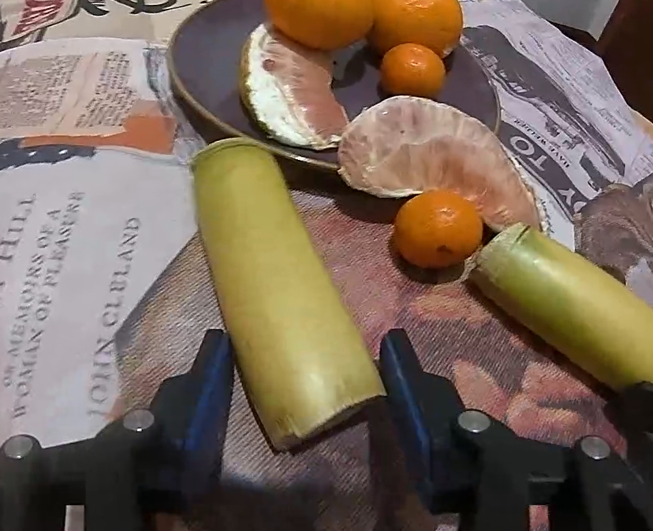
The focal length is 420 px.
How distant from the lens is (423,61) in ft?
0.671

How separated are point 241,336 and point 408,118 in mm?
105

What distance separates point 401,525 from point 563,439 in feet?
0.228

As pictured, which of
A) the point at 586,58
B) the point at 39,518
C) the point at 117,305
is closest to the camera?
the point at 39,518

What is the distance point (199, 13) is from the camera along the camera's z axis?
21.7 centimetres

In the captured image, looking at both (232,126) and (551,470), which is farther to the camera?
(232,126)

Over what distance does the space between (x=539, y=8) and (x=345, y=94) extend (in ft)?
6.994

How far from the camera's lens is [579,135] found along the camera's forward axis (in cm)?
24.2

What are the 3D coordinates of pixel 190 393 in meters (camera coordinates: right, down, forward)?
(-0.030, 0.029, 0.089)

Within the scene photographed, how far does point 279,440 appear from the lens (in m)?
0.105

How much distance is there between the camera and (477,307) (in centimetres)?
15.6

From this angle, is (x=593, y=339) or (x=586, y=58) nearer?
(x=593, y=339)

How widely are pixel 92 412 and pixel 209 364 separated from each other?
4.8 centimetres

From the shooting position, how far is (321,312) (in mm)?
116

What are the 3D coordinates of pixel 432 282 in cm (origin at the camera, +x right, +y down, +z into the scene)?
(4.1, 0.7, 15.9)

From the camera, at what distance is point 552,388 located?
0.141m

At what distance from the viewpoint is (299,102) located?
0.184 m

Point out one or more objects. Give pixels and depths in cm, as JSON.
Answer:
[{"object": "pomelo wedge", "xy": [294, 95], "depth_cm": 18.4}, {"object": "dark plate", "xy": [205, 69], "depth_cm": 19.2}, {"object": "small tangerine", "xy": [411, 69], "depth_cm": 20.4}]
